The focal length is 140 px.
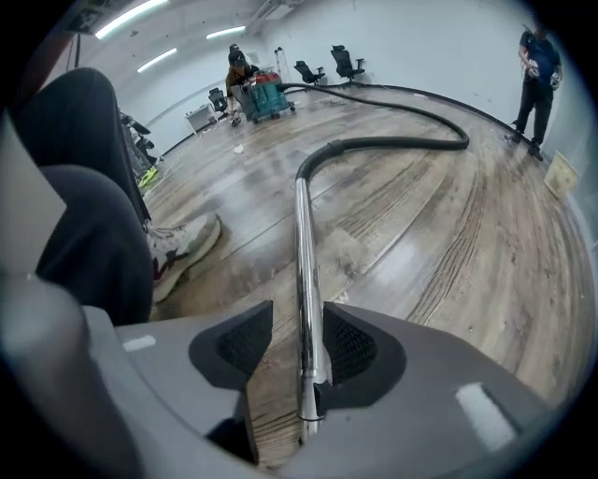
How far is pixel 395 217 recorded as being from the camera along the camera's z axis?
0.839 ft

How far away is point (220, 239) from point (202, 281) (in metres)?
0.108

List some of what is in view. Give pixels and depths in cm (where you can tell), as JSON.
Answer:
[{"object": "vacuum", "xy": [262, 98]}, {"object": "hose", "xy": [393, 142], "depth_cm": 38.8}, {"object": "wand", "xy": [304, 252]}]

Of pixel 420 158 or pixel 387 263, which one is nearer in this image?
pixel 387 263

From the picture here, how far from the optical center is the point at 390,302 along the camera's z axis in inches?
6.99

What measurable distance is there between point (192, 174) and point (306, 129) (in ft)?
2.378

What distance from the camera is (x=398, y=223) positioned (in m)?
0.247

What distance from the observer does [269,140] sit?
2.219ft

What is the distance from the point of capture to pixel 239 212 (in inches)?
14.53

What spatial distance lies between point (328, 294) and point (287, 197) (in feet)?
0.828

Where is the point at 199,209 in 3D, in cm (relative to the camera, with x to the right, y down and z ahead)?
(-35.8, -9.8, 44.5)

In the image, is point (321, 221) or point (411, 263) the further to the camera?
point (321, 221)

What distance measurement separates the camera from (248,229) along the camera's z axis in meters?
0.325

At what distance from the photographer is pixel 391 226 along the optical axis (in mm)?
246

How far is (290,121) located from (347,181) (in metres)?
0.899

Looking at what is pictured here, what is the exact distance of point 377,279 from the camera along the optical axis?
0.201m

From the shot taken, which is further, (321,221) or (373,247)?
(321,221)

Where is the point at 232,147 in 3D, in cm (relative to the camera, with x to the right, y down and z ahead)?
(-44.5, -58.8, 80.1)
